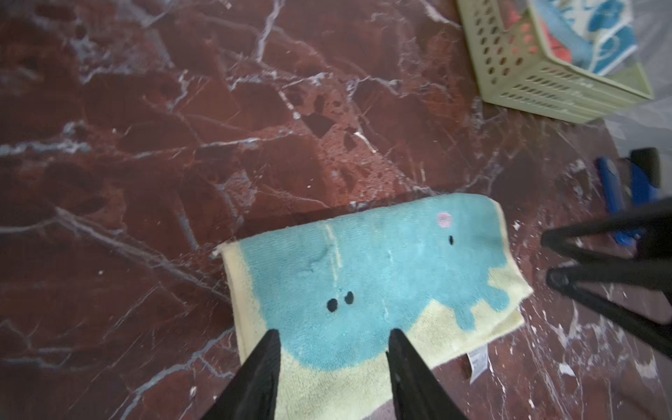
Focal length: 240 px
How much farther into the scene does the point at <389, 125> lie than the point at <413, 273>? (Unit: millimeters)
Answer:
The depth of the point at <389, 125> minus the depth of the point at <413, 273> comes out to 49 millimeters.
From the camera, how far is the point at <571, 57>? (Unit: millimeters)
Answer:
The camera's distance to the point at <571, 57> comes out to 298 millimeters.
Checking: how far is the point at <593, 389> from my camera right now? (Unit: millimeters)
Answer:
The point at <593, 389> sits 278 millimeters from the camera.
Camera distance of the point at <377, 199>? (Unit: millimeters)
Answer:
Relative to the camera, the point at <377, 199> sits at a depth of 226 millimeters.
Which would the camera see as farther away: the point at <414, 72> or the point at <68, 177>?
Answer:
Comparing the point at <414, 72> with the point at <68, 177>, the object at greater depth is the point at <414, 72>.
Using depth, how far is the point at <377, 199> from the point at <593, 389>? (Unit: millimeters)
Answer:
The point at <593, 389> lies at a distance from the point at <377, 199> of about 340 millimeters.
